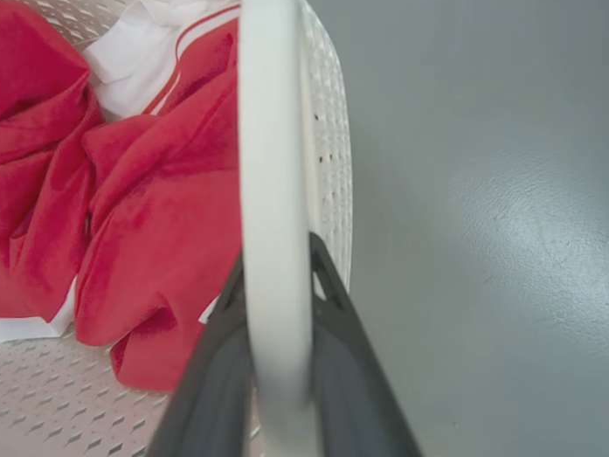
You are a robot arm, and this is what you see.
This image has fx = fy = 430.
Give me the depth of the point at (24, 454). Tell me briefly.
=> I'd estimate 7.3 inches.
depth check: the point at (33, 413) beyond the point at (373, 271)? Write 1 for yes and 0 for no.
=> 0
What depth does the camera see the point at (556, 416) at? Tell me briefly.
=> It's roughly 13.7 inches from the lens.
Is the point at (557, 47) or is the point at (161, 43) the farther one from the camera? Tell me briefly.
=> The more distant is the point at (557, 47).
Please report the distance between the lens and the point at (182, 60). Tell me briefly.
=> Looks like 7.5 inches.
